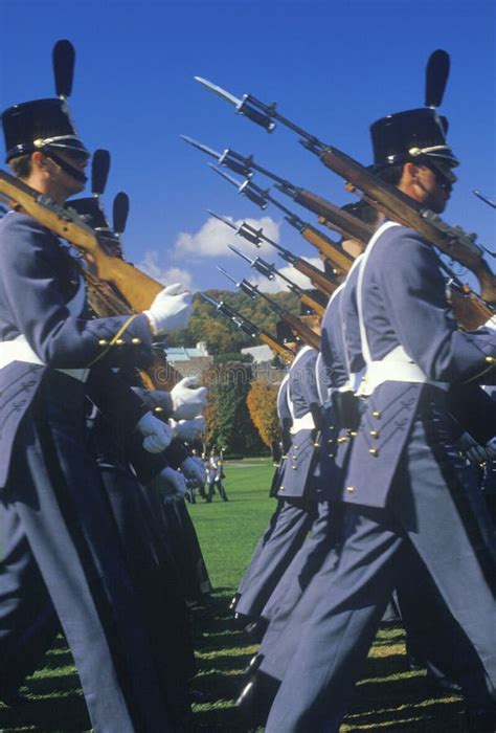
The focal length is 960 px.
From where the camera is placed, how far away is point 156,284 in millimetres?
3869

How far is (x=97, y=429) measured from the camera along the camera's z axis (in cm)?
397

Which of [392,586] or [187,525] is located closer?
[392,586]

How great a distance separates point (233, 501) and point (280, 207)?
2028 centimetres

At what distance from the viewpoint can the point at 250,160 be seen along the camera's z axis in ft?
22.6

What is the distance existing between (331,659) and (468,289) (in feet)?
7.00

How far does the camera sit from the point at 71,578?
11.3 ft

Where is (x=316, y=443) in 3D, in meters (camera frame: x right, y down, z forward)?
(0.33, 0.36, 4.53)

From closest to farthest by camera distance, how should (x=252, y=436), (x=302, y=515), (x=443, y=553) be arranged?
(x=443, y=553), (x=302, y=515), (x=252, y=436)

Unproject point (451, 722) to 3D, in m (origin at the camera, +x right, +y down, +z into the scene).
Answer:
(0.96, 1.67, 4.50)

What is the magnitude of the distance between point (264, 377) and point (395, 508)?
70194mm

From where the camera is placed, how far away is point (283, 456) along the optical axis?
7.92 meters

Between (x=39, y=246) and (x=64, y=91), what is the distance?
1.22 metres

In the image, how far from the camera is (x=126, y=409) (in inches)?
167

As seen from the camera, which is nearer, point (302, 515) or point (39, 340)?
point (39, 340)

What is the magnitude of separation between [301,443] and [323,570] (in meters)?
3.47

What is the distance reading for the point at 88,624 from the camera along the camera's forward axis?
3.42 metres

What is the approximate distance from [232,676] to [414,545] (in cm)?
246

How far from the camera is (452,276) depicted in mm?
4512

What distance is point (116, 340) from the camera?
11.9 feet

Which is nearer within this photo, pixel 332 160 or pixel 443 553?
pixel 443 553

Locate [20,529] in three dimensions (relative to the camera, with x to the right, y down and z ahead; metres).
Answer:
(-0.85, 0.61, 3.57)

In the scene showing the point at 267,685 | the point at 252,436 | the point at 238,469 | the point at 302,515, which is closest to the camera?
the point at 267,685
